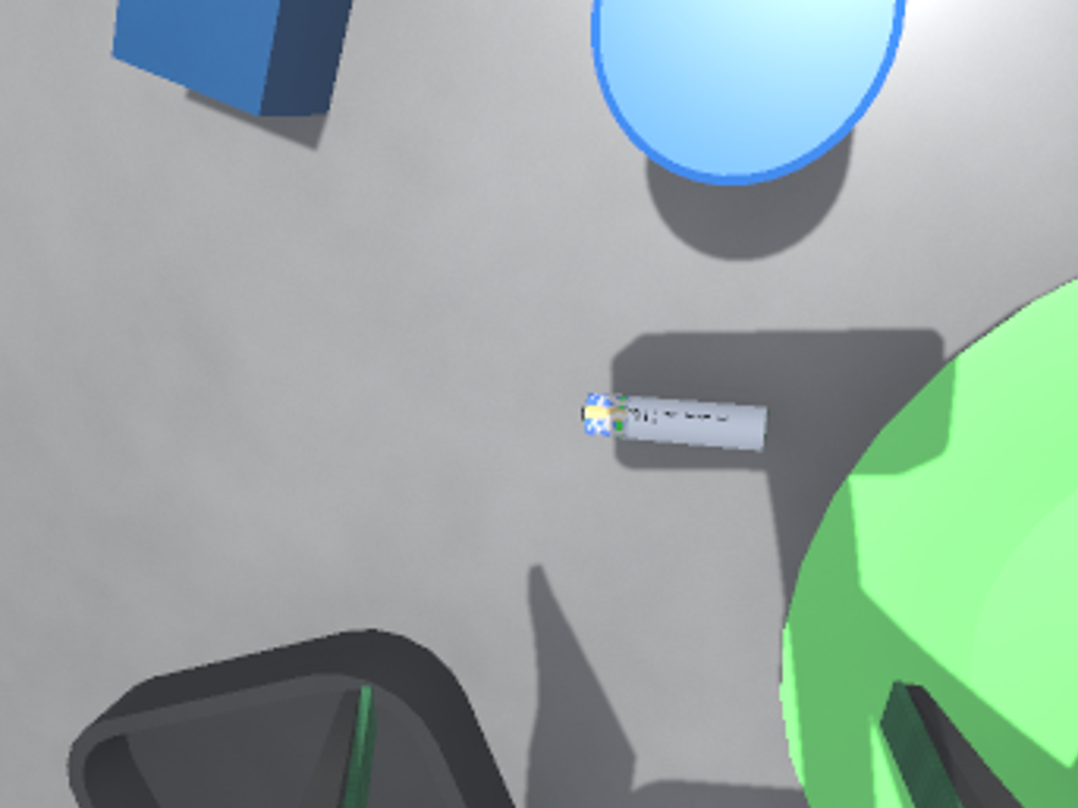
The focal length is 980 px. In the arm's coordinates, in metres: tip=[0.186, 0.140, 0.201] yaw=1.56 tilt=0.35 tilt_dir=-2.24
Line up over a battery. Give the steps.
Battery: pixel (674, 419)
Going straight down, the gripper lands at: (705, 445)
Gap right in the picture ≈ -0.008 m
Gap up in the picture ≈ 0.007 m
Picture right, in the arm's axes = (cos(yaw), sin(yaw)) = (cos(1.56), sin(1.56)) = (0.011, 1.000)
Picture up, in the arm's axes = (-sin(yaw), cos(yaw)) = (-1.000, 0.011)
Move = gap right × picture right + gap up × picture up = -0.008 × (0.011, 1.000) + 0.007 × (-1.000, 0.011) = (-0.007, -0.008) m
New position = tip + move = (0.186, 0.140) + (-0.007, -0.008) = (0.179, 0.132) m
Distance to move = √((-0.007)² + (-0.008)²) = 0.011 m
Lined up before the move (within 0.02 m)? 0.011 < 0.02, so yes
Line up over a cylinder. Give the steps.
Cylinder: pixel (749, 11)
Going straight down, the gripper lands at: (705, 445)
Gap right in the picture ≈ 0.006 m
Gap up in the picture ≈ 0.088 m
Picture right, in the arm's axes = (cos(yaw), sin(yaw)) = (cos(1.56), sin(1.56)) = (0.011, 1.000)
Picture up, in the arm's axes = (-sin(yaw), cos(yaw)) = (-1.000, 0.011)
Move = gap right × picture right + gap up × picture up = 0.006 × (0.011, 1.000) + 0.088 × (-1.000, 0.011) = (-0.088, 0.007) m
New position = tip + move = (0.186, 0.140) + (-0.088, 0.007) = (0.098, 0.147) m
Distance to move = √((-0.088)² + 0.007²) = 0.088 m
Lined up before the move (within 0.02 m)? 0.088 ≥ 0.02, so no
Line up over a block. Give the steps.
Block: pixel (231, 1)
Going straight down, the gripper lands at: (705, 445)
Gap right in the picture ≈ -0.101 m
Gap up in the picture ≈ 0.096 m
Picture right, in the arm's axes = (cos(yaw), sin(yaw)) = (cos(1.56), sin(1.56)) = (0.011, 1.000)
Picture up, in the arm's axes = (-sin(yaw), cos(yaw)) = (-1.000, 0.011)
Move = gap right × picture right + gap up × picture up = -0.101 × (0.011, 1.000) + 0.096 × (-1.000, 0.011) = (-0.097, -0.100) m
New position = tip + move = (0.186, 0.140) + (-0.097, -0.100) = (0.089, 0.040) m
Distance to move = √((-0.097)² + (-0.100)²) = 0.139 m
Lined up before the move (within 0.02 m)? 0.139 ≥ 0.02, so no
